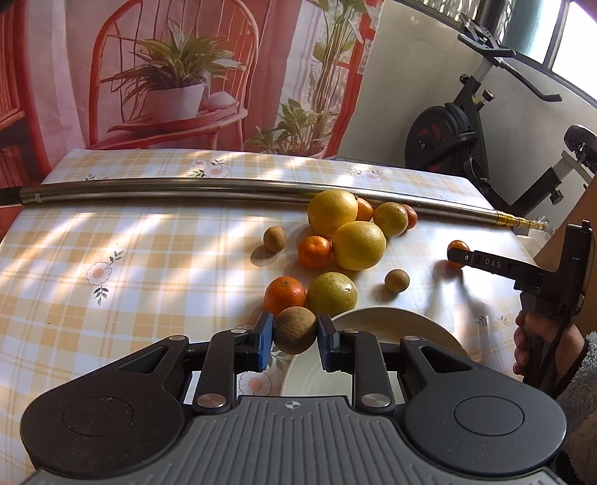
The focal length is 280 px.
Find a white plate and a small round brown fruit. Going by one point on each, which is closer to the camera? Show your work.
White plate: at (305, 378), depth ≈ 20.7 cm
Small round brown fruit: at (274, 238), depth ≈ 29.5 cm
Depths: 20.7 < 29.5
Closer: white plate
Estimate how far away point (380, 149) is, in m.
1.467
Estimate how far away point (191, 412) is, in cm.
5.7
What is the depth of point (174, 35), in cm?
40.2
